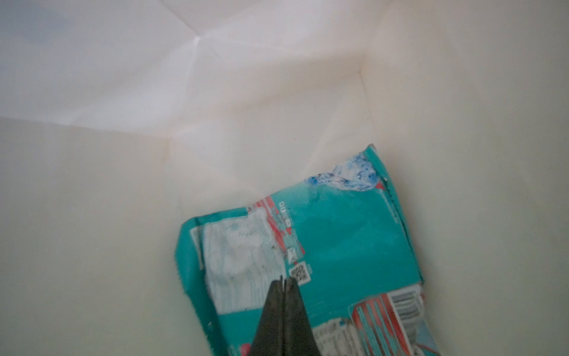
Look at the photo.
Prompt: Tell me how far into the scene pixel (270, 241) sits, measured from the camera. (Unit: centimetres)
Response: 12.6cm.

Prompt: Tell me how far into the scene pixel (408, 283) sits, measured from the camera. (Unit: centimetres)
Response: 11.5cm.

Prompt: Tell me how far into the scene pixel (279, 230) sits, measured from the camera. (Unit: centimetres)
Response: 12.5cm.

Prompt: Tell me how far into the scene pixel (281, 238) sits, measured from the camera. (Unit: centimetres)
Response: 12.4cm.

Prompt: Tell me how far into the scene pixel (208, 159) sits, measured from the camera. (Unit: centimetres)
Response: 16.4cm.

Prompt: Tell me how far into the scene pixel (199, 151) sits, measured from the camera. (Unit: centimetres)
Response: 16.5cm.

